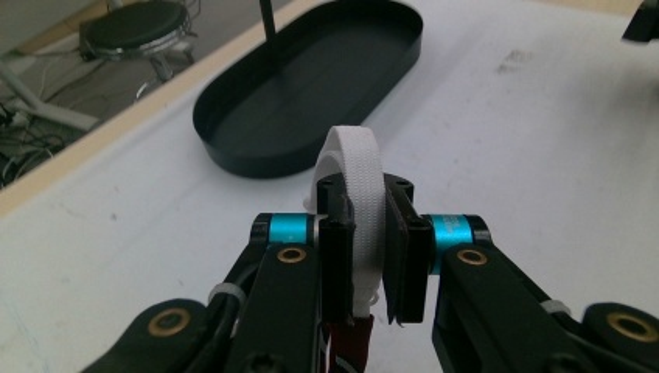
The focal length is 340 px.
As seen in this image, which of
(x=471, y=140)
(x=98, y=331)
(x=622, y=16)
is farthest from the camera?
(x=622, y=16)

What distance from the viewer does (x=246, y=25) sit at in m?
1.825

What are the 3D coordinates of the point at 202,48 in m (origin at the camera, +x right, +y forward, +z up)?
(-0.655, 1.732, 0.710)

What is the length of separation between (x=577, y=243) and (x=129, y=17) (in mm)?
1297

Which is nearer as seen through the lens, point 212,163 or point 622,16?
point 212,163

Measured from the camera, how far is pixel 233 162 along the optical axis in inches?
11.33

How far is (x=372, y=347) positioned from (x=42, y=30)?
6.222 ft

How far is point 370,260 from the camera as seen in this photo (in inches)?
3.74

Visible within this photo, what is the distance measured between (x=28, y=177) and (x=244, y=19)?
1.785 metres

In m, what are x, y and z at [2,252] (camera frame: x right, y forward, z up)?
(-0.278, 0.285, -0.056)

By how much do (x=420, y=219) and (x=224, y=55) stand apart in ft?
1.548

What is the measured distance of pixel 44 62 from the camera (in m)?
1.830

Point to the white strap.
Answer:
(358,204)

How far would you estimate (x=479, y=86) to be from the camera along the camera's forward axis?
34.4 centimetres

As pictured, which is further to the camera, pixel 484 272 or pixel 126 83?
pixel 126 83

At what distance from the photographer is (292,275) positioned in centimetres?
6.5

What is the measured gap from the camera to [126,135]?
1.184 feet

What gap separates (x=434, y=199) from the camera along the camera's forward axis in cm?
26.7
